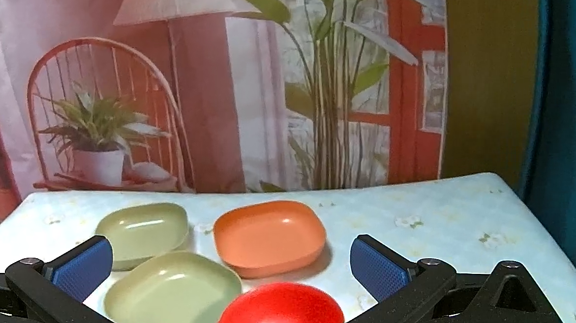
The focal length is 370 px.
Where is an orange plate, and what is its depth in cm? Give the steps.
Pixel: (277, 237)
Edge pixels: (216, 250), (324, 227)
Span in the image = sqrt((324 - 216)**2 + (250 - 227)**2) = 110 px
Real span ~ 15.1 cm
Depth = focal length * real span / span in the image = 370 * 15.1 / 110 = 50.8 cm
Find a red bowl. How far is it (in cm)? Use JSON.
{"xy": [277, 310], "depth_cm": 35.7}
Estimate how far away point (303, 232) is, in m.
0.515
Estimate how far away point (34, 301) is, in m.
0.066
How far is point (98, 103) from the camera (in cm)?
75.7
